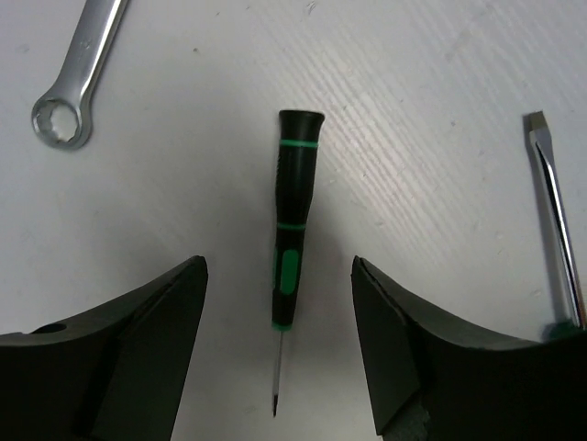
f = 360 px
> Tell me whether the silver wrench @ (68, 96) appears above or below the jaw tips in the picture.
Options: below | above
above
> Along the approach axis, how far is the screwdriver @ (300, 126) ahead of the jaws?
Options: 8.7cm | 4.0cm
4.0cm
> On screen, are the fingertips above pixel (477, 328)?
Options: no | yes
yes
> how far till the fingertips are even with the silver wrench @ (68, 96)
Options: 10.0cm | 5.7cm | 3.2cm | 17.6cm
5.7cm
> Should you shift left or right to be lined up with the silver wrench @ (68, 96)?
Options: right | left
left
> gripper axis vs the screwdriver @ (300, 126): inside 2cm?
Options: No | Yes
No
